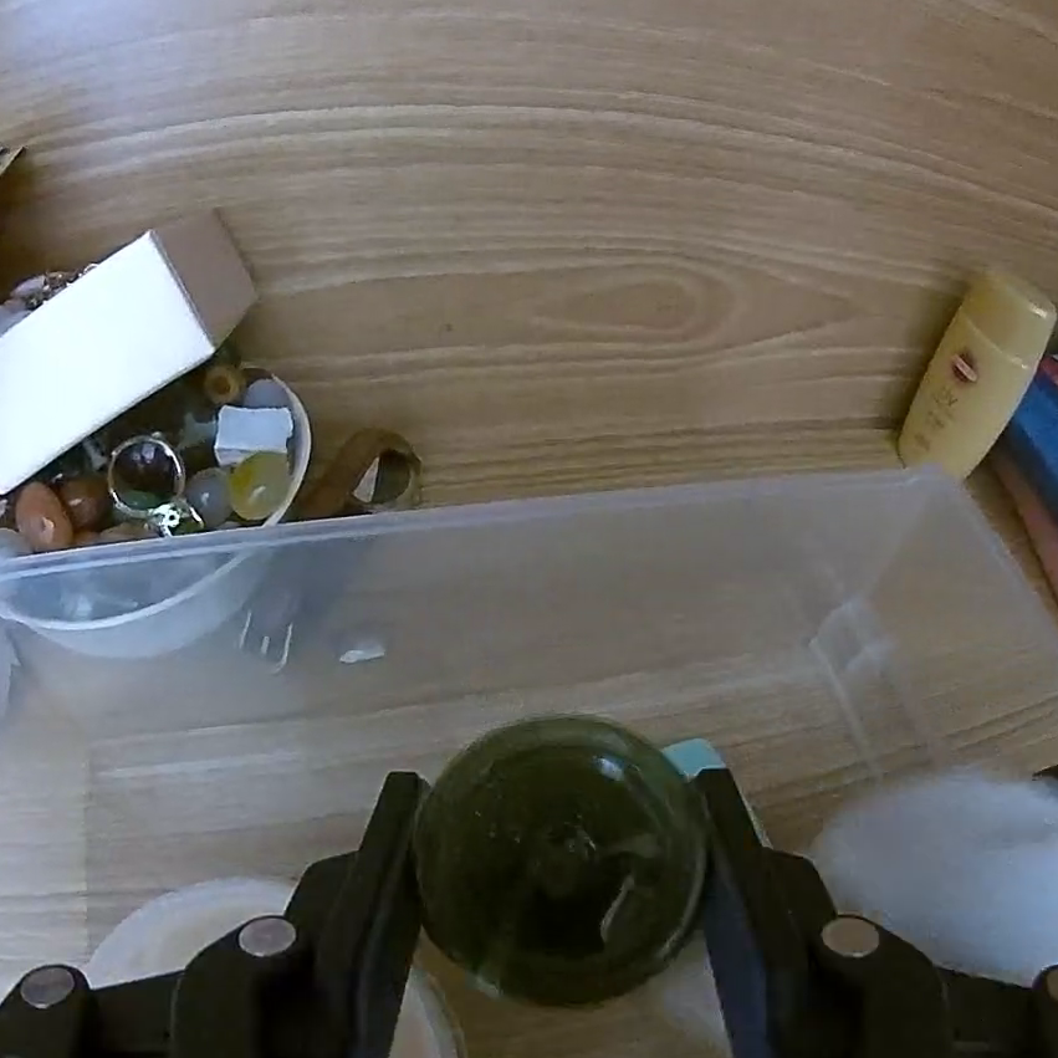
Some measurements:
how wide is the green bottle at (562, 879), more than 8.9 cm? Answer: no
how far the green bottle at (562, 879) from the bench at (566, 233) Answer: 208 mm
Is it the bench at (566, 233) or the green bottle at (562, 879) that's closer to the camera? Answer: the green bottle
